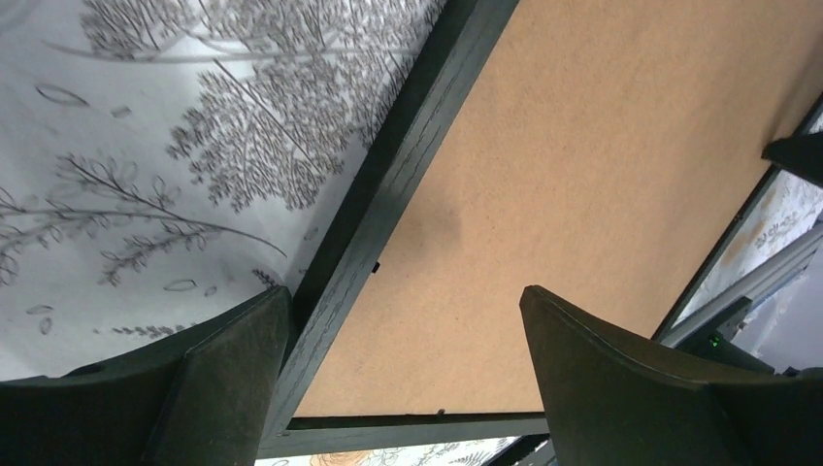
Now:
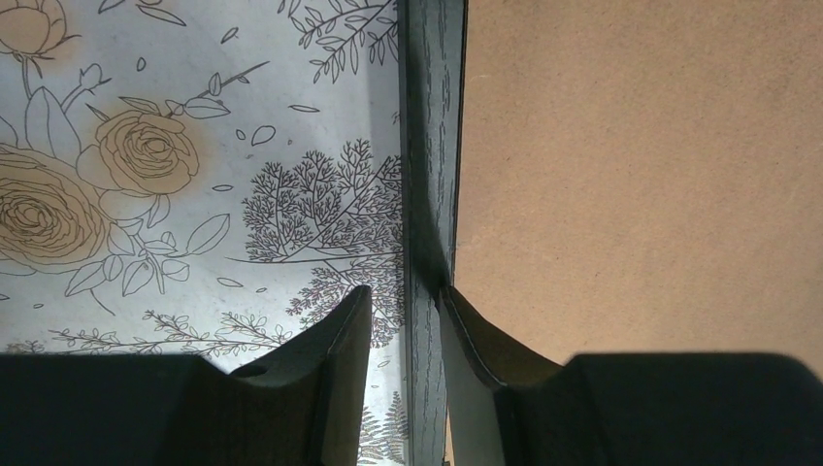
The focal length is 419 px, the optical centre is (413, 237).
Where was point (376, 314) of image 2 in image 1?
[294, 153]
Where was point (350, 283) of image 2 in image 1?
[257, 103]
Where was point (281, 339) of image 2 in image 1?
[165, 202]
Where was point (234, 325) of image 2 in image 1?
[81, 180]
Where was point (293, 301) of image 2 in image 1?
[176, 133]
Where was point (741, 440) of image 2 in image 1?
on the gripper
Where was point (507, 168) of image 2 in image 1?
out of view
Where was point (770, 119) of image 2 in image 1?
out of view
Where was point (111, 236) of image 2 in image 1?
out of view
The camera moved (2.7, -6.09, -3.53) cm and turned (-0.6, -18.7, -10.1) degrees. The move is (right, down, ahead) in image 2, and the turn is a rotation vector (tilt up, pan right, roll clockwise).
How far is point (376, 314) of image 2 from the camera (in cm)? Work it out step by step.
Match in image 1: (294, 153)
Lens distortion: small
Without the rotation = (294, 153) rotated by (0.6, 18.7, 10.1) degrees = (449, 144)
Disparity in y = 144 - 314 = -170 px
Pixels from centre = 144 - 237 = -93 px
Depth = (focal length * move down - pixels from centre * move ahead) / disparity = (419 * (-6.09) - (-93) * (-3.53)) / (-170) = (-2551.71 - 328.29) / (-170) = -2880 / (-170) = 16.9 cm
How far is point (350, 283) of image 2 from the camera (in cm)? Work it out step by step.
Match in image 1: (257, 103)
Lens distortion: small
Without the rotation = (257, 103) rotated by (0.6, 18.7, 10.1) degrees = (424, 93)
Disparity in y = 93 - 283 = -190 px
Pixels from centre = 93 - 237 = -144 px
Depth = (focal length * move down - pixels from centre * move ahead) / disparity = (419 * (-6.09) - (-144) * (-3.53)) / (-190) = (-2551.71 - 508.32) / (-190) = -3060.03 / (-190) = 16.1 cm
